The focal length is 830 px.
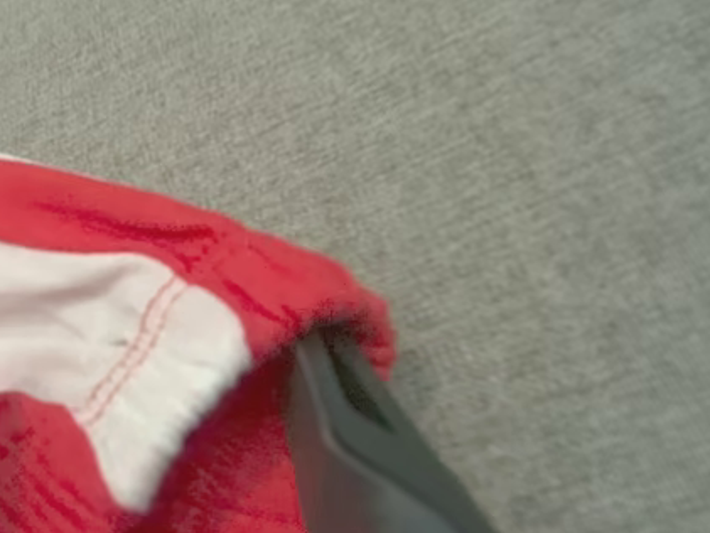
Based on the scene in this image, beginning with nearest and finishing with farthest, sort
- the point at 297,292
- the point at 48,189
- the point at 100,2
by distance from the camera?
the point at 297,292
the point at 48,189
the point at 100,2

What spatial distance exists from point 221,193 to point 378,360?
44 millimetres

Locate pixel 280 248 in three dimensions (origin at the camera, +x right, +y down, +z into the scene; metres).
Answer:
(-0.010, -0.002, 0.113)

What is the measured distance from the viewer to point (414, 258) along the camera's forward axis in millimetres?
123

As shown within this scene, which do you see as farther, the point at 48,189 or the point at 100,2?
the point at 100,2

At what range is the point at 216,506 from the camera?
10.4 cm

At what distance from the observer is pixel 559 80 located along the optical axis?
5.25 inches

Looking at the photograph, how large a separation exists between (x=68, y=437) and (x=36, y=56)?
115 mm

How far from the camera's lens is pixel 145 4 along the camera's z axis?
182 millimetres

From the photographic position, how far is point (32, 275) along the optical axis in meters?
0.121

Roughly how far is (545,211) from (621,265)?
0.039ft

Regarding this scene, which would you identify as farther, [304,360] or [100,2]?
[100,2]

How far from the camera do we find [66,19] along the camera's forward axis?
0.192 metres

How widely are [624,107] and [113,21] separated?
0.357ft

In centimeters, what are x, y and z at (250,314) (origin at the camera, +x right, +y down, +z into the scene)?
(-1.2, 0.6, 10.4)

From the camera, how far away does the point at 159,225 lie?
4.71 inches

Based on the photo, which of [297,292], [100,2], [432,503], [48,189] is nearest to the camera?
[432,503]

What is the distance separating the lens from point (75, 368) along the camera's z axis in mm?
113

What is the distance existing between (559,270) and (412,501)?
4.6 centimetres

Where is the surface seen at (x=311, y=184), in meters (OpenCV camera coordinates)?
(-0.007, -0.013, 0.136)

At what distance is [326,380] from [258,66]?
0.080m

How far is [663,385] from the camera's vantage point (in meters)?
0.106

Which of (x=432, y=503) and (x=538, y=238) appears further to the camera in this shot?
(x=538, y=238)
